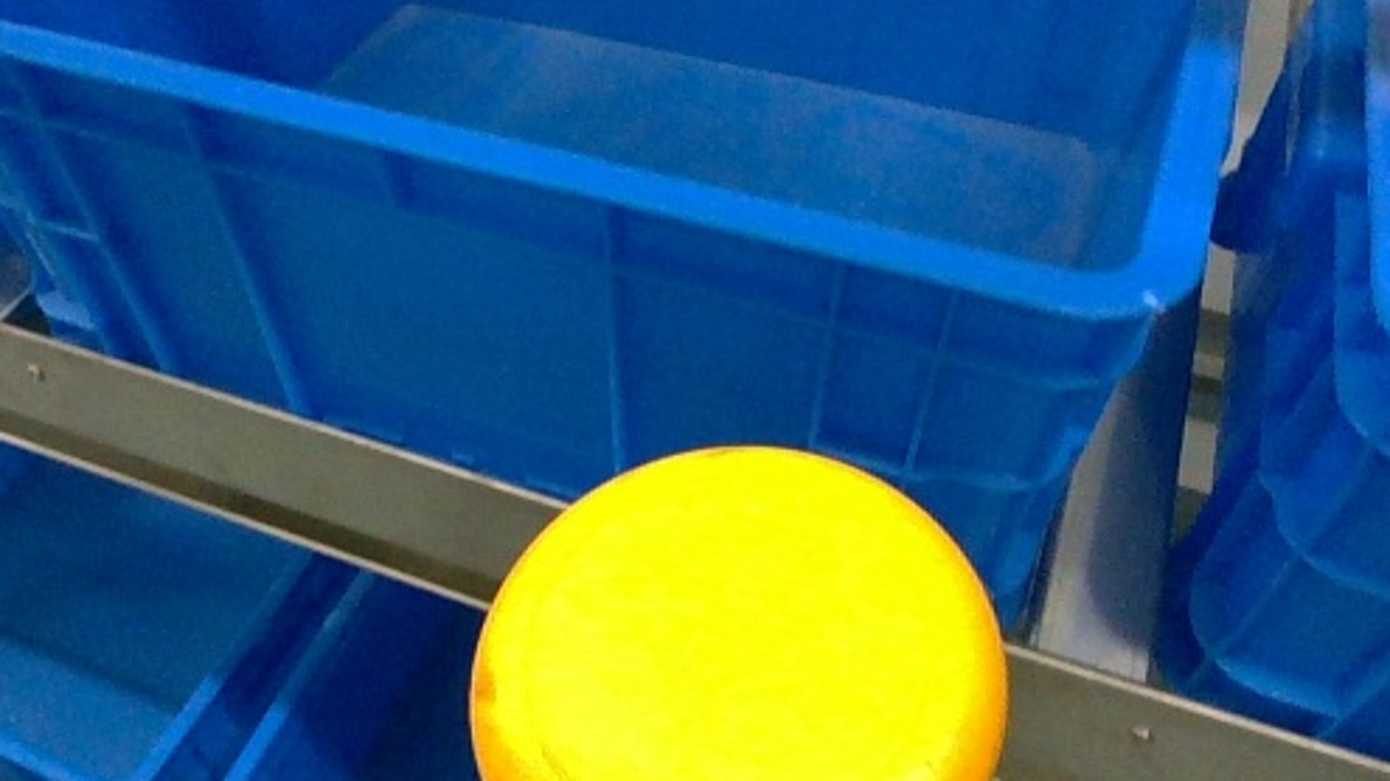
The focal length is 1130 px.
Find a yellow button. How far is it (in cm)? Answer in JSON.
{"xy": [742, 672], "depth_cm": 7.2}
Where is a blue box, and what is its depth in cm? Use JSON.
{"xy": [329, 169], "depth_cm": 31.8}
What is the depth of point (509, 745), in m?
0.072
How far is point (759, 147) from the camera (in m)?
0.545
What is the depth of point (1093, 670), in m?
0.347
